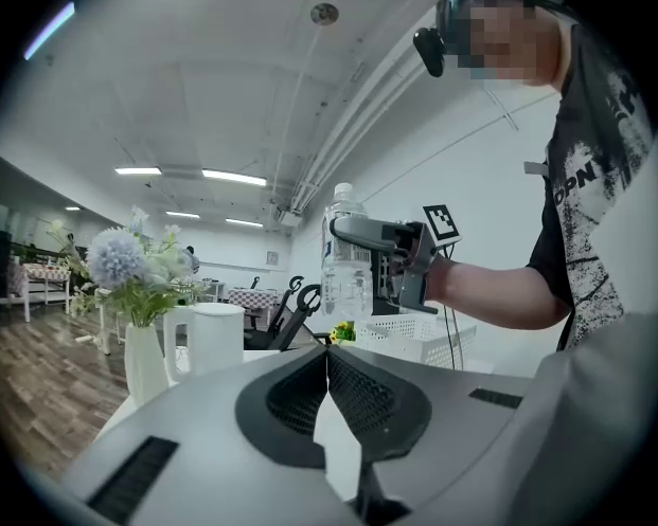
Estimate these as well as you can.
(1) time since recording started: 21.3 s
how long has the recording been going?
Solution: it's been going for 21.3 seconds.
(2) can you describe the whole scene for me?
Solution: a person in a dark patterned t-shirt is using a gripper device to hold a clear plastic bottle in a big white room. on the left there's a vase of pale flowers next to a white pitcher, and a white basket sits behind the bottle. tables with checkered cloths stand further back on a wood-look floor.
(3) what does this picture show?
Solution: a fisheye view from a gripper of someone holding up a clear plastic bottle with another gripper, with flowers and a pitcher off to the left.
(4) Please tell me the depth of point <248, 279> as seen from the camera.
Solution: approx. 5919 millimetres
(5) What's the distance from my viewpoint to the bottle seen at <345, 259>?
Solution: approx. 190 millimetres
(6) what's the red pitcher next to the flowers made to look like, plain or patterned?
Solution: it's white, not red, and looks plain
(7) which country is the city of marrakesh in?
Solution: morocco
